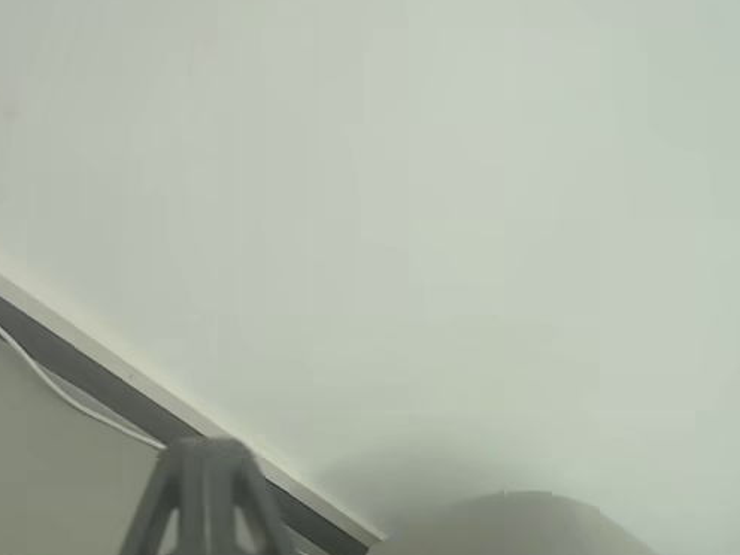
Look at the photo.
Q1. Is point (282, 90) nearer to the point the photo was taken from than point (710, 457)? (Y/N)
A1. Y.

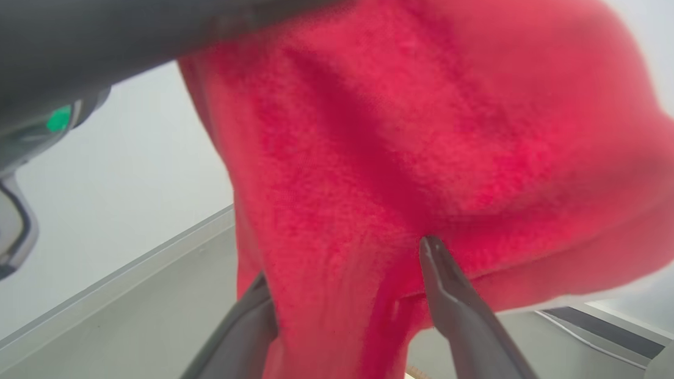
Q2. Is point (160, 132) nearer to the point the photo was taken from than point (561, 376)? (Y/N)
A2. N.

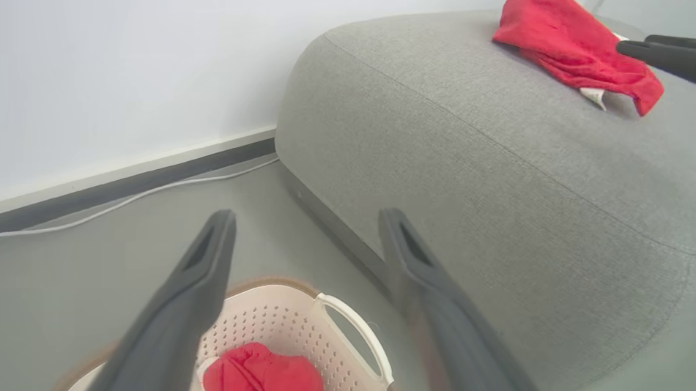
Q3. Is point (291, 154) nearer to the point the photo was taken from than point (402, 9)? (Y/N)
A3. Y.

